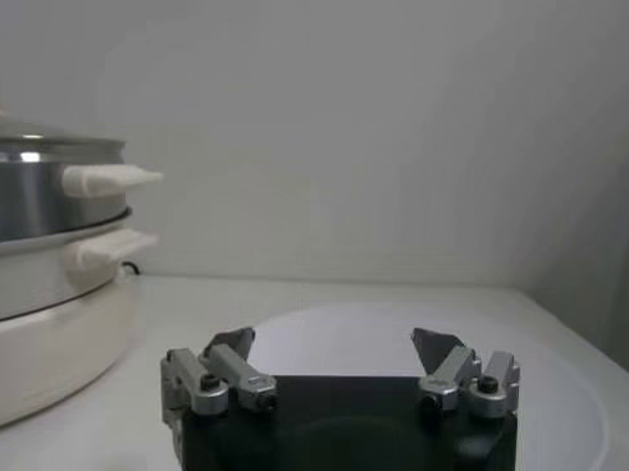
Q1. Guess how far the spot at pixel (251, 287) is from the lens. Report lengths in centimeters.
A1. 66.8 centimeters.

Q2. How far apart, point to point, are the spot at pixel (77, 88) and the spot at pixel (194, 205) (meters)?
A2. The distance is about 0.257 meters.

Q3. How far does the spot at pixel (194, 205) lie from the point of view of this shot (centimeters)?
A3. Estimated at 68.8 centimeters.

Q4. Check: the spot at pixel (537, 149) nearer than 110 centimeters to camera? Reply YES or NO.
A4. YES

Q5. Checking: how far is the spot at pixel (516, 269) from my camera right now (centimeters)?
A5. Estimated at 69.7 centimeters.

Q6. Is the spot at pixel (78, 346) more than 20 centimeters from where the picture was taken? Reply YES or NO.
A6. YES

